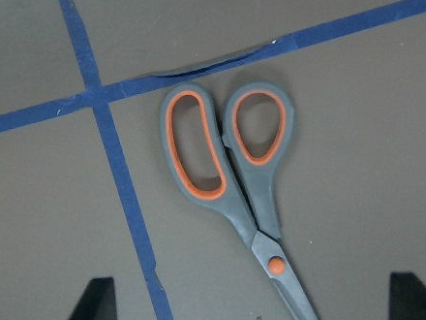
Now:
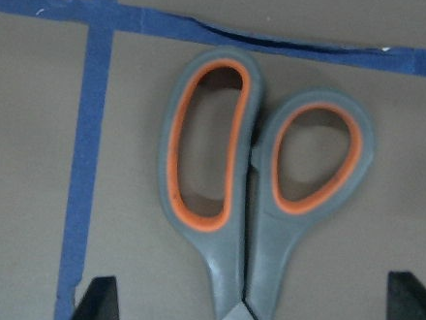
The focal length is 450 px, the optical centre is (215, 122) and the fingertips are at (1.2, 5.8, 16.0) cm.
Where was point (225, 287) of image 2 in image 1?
[243, 226]
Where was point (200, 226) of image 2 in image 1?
[212, 196]
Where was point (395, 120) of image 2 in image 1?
[298, 82]
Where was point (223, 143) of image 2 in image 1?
[203, 141]
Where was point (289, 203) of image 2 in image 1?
[258, 159]
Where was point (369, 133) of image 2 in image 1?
[285, 97]
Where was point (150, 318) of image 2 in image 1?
[209, 267]
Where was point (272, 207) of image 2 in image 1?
[249, 165]
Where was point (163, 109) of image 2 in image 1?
[158, 137]
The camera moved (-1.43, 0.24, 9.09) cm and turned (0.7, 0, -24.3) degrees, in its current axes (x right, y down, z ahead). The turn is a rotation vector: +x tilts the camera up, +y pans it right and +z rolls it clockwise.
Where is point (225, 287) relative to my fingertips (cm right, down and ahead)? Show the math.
Same point in image 1: (243, 226)
Lens distortion: small
With the camera's turn undone = (243, 226) rotated by (-0.7, 0, 24.3) degrees = (197, 234)
Disparity in y = 234 − 287 = -53 px
Pixels from centre = 234 − 122 = 112 px
Depth = (focal length × move down − pixels from centre × move ahead) / disparity = (450 × 0.24 − 112 × 9.09) / (-53) = (108 − 1018.08) / (-53) = -910.08 / (-53) = 17.2 cm
Right of the camera = (x − centre x) × depth / focal length = (225 − 215) × 17.2 / 450 = 0.4 cm
Down from the camera = (y − centre y) × depth / focal length = (287 − 122) × 17.2 / 450 = 6.3 cm
Offset = (right, down, depth) − fingertips = (0.4, 6.3, 17.2) − (1.2, 5.8, 16.0) = (-0.8, 0.5, 1.2) cm
Between the fingers? maybe
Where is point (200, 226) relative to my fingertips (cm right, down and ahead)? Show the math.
Same point in image 1: (212, 196)
Lens distortion: small
With the camera's turn undone = (212, 196) rotated by (-0.7, 0, 24.3) degrees = (181, 194)
Disparity in y = 194 − 226 = -32 px
Pixels from centre = 194 − 122 = 72 px
Depth = (focal length × move down − pixels from centre × move ahead) / disparity = (450 × 0.24 − 72 × 9.09) / (-32) = (108 − 654.48) / (-32) = -546.48 / (-32) = 17.1 cm
Right of the camera = (x − centre x) × depth / focal length = (200 − 215) × 17.1 / 450 = -0.6 cm
Down from the camera = (y − centre y) × depth / focal length = (226 − 122) × 17.1 / 450 = 4.0 cm
Offset = (right, down, depth) − fingertips = (-0.6, 4.0, 17.1) − (1.2, 5.8, 16.0) = (-1.8, -1.8, 1.1) cm
Between the fingers? maybe
